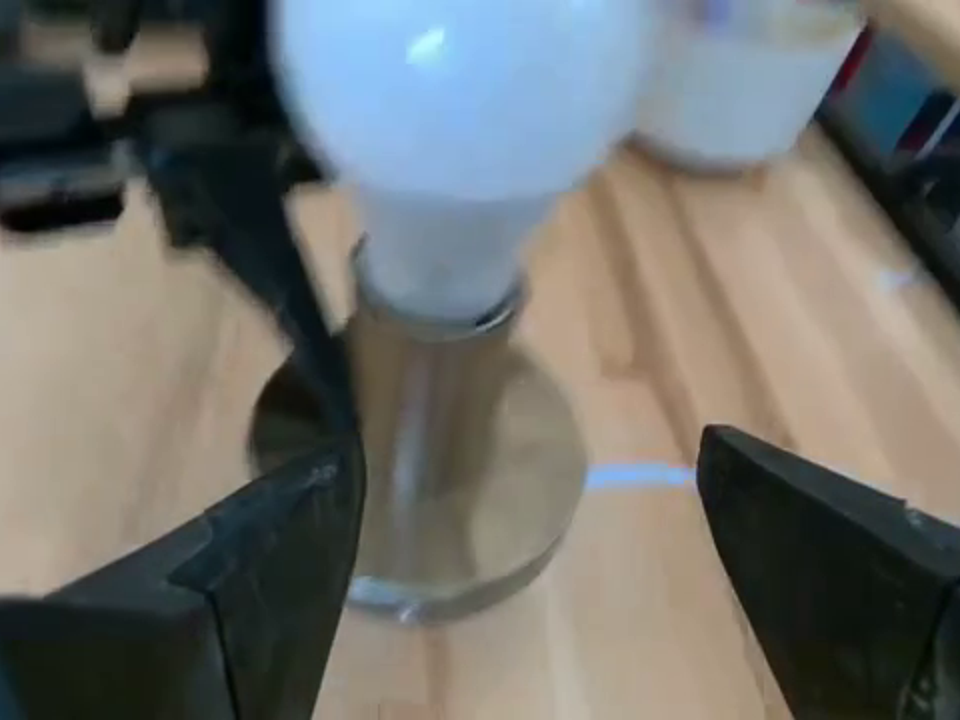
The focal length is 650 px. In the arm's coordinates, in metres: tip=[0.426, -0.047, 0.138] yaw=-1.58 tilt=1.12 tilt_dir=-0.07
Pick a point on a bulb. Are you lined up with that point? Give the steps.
Bulb: at (461, 99)
Spot straight below the gripper: (451, 714)
Offset right in the picture: about -0.017 m
Offset up in the picture: about 0.039 m
Picture right, in the arm's axes = (cos(yaw), sin(yaw)) = (cos(-1.58), sin(-1.58)) = (-0.009, -1.000)
Picture up, in the arm's axes = (-sin(yaw), cos(yaw)) = (1.000, -0.009)
Move = offset right * picture right + offset up * picture up = -0.017 * (-0.009, -1.000) + 0.039 * (1.000, -0.009) = (0.039, 0.017) m
New position = tip + move = (0.426, -0.047) + (0.039, 0.017) = (0.465, -0.030) m
Distance to move = sqrt(0.039^2 + 0.017^2) = 0.043 m
Lined up (within 0.02 m)? 0.043 >= 0.02, so no
